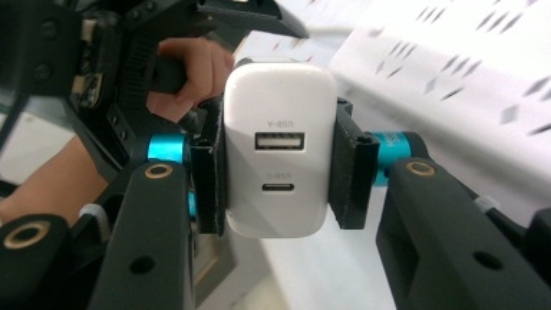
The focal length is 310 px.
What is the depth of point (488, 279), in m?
0.046
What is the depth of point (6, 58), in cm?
13.0
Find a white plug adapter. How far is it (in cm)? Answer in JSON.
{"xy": [279, 98], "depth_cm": 8.7}
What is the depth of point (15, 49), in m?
0.131
